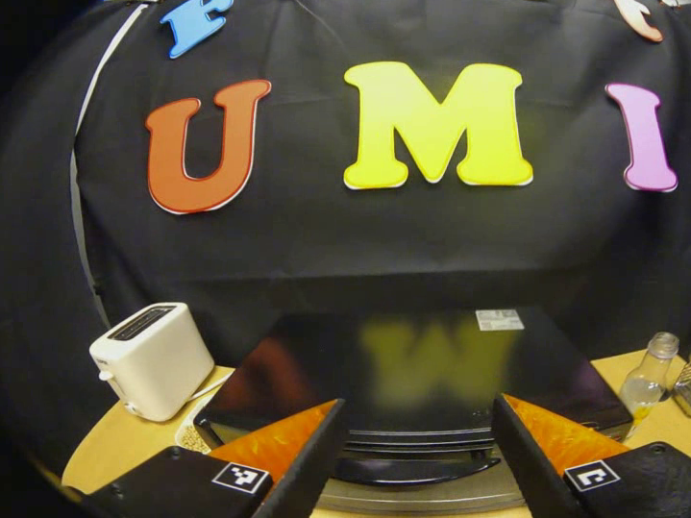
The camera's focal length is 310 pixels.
i need the depth for the electric oven @ <427, 384>
Answer in a sentence. Answer: The distance from the camera to the electric oven @ <427, 384> is 20.4 cm.
Distance, the spot at <232, 86> to the electric oven @ <427, 384>? Answer in a sentence. Answer: The vector from the spot at <232, 86> to the electric oven @ <427, 384> has a length of 64.5 cm.
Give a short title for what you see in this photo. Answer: Kitchen appliances beneath colorful letters
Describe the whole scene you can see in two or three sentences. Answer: A black, glossy-topped appliance sits on a light wooden surface, with a white toaster to its left and a clear glass bottle to its right. Behind them hangs a black cloth decorated with large colorful letters. Two gripper fingers with orange inner parts reach in from the bottom of the view.
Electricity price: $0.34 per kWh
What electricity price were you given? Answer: The electricity price given is $0.34 per kWh.
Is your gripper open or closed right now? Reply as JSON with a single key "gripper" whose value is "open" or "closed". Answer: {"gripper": "open"}
